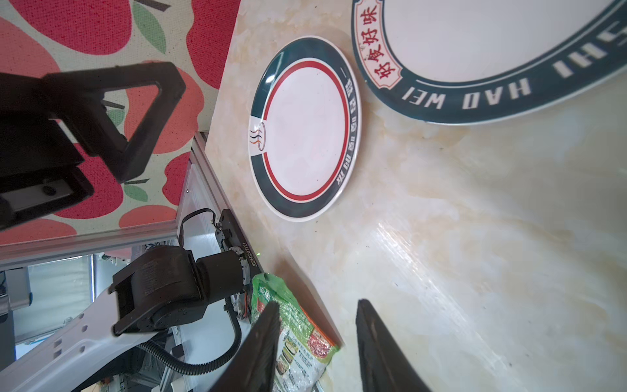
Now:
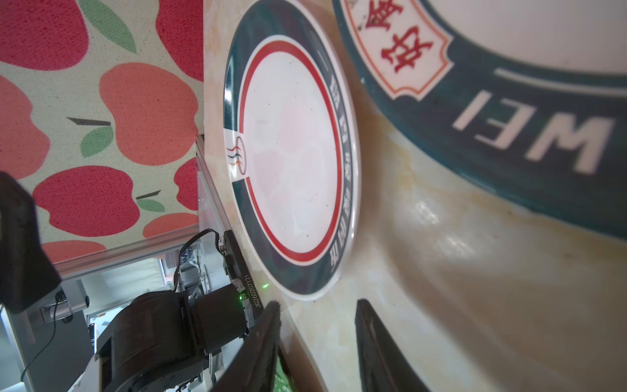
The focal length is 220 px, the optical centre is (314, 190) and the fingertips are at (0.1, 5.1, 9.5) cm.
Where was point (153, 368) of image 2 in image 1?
[176, 300]
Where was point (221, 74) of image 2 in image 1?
[245, 80]
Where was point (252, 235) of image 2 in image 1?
[266, 192]
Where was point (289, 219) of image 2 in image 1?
[301, 175]
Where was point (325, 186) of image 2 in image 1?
[334, 144]
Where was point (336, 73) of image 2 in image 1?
[352, 77]
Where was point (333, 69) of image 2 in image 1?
[350, 75]
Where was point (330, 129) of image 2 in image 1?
[342, 109]
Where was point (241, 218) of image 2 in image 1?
[256, 182]
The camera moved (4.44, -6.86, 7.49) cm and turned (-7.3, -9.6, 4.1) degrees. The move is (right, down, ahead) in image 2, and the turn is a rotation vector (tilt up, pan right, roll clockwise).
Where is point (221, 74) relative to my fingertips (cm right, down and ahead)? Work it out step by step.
Match in image 1: (245, 80)
Lens distortion: small
With the camera's turn undone = (245, 80) rotated by (7.3, 9.6, -4.1) degrees = (272, 52)
Shift in x = 272 - 221 = 51 px
Pixels from centre = 272 - 314 = -42 px
Depth = (focal length * move right - pixels from centre * move ahead) / shift = (220 * 4.44 - (-42) * 7.49) / 51 = (976.8 - (-314.58)) / 51 = 1291.38 / 51 = 25.3 cm
Right of the camera ≈ -10.7 cm
Down from the camera ≈ -12.5 cm
Offset = (right, down, depth) - fingertips = (-10.7, -12.5, 25.3) - (0.1, 5.1, 9.5) = (-10.8, -17.6, 15.8) cm
Between the fingers? no
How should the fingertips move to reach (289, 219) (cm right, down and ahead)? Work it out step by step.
Match in image 1: (301, 175)
Lens distortion: small
With the camera's turn undone = (301, 175) rotated by (7.3, 9.6, -4.1) degrees = (336, 146)
Shift in y = 146 - 219 = -73 px
Pixels from centre = 146 - 190 = -44 px
Depth = (focal length * move down - pixels from centre * move ahead) / shift = (220 * (-6.86) - (-44) * 7.49) / (-73) = (-1509.2 - (-329.56)) / (-73) = -1179.64 / (-73) = 16.2 cm
Right of the camera = (x - centre x) * depth / focal length = (289 - 314) * 16.2 / 220 = -1.8 cm
Down from the camera = (y - centre y) * depth / focal length = (219 - 190) * 16.2 / 220 = 2.1 cm
Offset = (right, down, depth) - fingertips = (-1.8, 2.1, 16.2) - (0.1, 5.1, 9.5) = (-1.9, -3.0, 6.7) cm
Between the fingers? no
